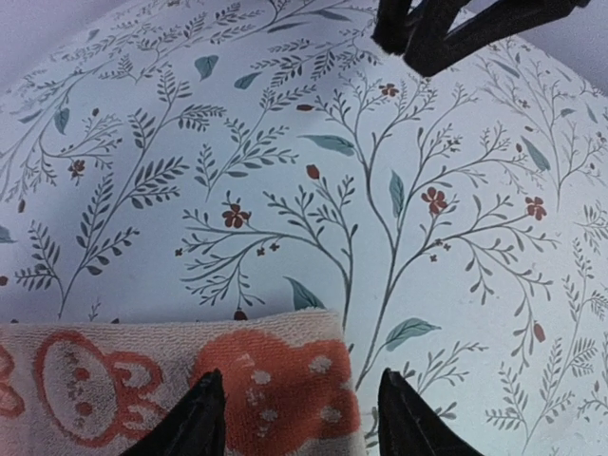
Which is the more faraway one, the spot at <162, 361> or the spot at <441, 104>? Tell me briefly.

The spot at <441, 104> lies farther out.

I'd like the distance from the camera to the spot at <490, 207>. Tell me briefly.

166 mm, roughly.

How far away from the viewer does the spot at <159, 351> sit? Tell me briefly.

It's roughly 107 mm from the lens.

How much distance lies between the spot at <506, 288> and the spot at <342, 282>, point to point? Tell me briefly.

roughly 89 mm

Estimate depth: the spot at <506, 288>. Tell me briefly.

Maybe 144 mm.

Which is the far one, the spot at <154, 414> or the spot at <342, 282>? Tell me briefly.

Probably the spot at <342, 282>.

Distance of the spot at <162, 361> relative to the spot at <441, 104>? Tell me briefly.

Somewhere around 224 mm.

